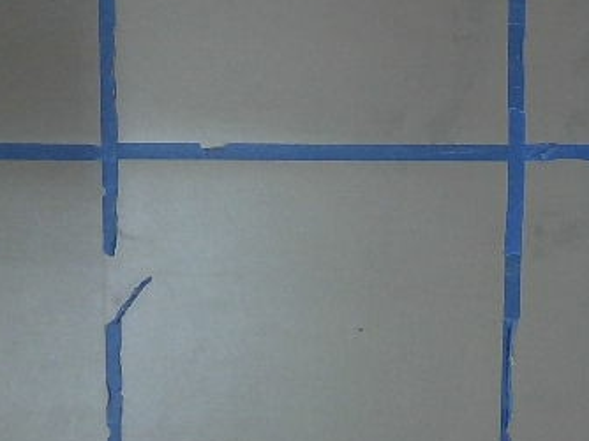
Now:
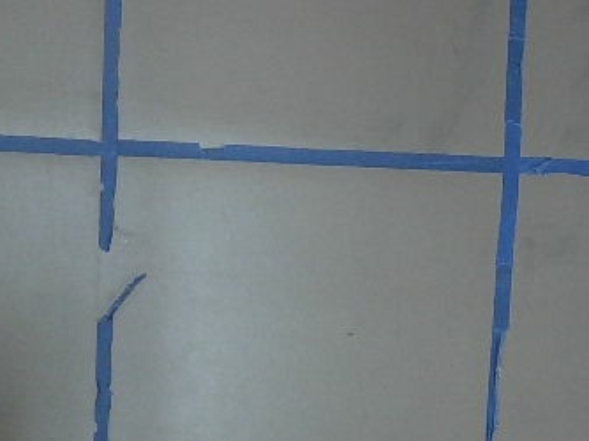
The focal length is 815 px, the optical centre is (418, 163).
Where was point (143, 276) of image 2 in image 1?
[149, 279]
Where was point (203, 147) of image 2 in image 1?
[204, 147]
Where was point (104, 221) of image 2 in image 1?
[108, 225]
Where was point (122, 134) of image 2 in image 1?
[122, 137]
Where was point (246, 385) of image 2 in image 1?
[257, 384]
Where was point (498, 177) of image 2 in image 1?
[503, 165]
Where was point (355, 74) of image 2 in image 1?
[354, 67]
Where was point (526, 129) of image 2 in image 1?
[529, 116]
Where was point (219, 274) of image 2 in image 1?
[225, 274]
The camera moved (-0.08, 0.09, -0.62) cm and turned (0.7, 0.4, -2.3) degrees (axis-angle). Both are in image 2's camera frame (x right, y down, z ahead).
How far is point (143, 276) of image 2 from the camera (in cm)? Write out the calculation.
In image 1: (149, 279)
Lens distortion: small
Corrected for the turn = (149, 279) rotated by (-0.7, -0.4, 2.3) degrees = (138, 278)
Parallax in x = 138 - 143 = -5 px, too small to triangulate
Estimated depth ≈ 50.6 cm
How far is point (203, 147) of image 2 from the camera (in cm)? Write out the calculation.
In image 1: (204, 147)
Lens distortion: small
Corrected for the turn = (204, 147) rotated by (-0.7, -0.4, 2.3) degrees = (199, 148)
Parallax in x = 199 - 203 = -4 px, too small to triangulate
Estimated depth ≈ 49.9 cm
